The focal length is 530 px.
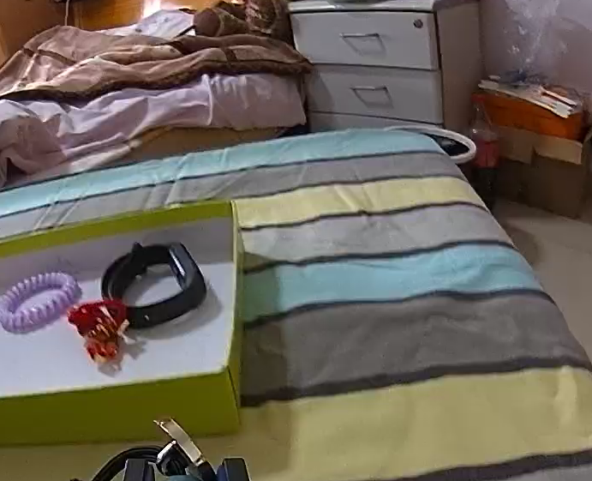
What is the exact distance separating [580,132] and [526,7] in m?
0.391

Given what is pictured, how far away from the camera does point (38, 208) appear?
440mm

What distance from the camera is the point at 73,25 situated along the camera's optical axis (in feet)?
7.656

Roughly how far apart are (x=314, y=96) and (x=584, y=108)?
783 mm

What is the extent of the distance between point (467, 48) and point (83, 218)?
126.0cm

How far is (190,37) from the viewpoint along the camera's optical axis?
1.434 meters

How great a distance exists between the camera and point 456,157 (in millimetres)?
1100

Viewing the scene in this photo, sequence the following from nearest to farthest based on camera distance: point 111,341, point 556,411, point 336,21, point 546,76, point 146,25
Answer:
point 556,411 < point 111,341 < point 336,21 < point 546,76 < point 146,25

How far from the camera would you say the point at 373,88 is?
1310 mm

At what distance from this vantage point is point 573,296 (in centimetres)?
109.1

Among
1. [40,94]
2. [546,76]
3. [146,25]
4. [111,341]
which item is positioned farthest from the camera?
[146,25]

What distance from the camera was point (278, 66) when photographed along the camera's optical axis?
52.24 inches

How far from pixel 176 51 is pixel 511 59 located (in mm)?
963

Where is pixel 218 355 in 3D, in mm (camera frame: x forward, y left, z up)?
(240, 36, -53)

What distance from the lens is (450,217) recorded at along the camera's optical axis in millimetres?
334

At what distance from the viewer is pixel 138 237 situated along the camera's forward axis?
1.039ft

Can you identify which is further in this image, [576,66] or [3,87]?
[3,87]

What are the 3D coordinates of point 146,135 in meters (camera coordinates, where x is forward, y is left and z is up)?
(1.071, 0.305, 0.227)

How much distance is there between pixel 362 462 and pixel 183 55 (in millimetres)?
1414

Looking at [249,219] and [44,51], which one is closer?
[249,219]

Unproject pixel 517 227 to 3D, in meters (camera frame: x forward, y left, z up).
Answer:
(1.350, -0.603, 0.057)

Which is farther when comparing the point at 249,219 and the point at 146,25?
the point at 146,25
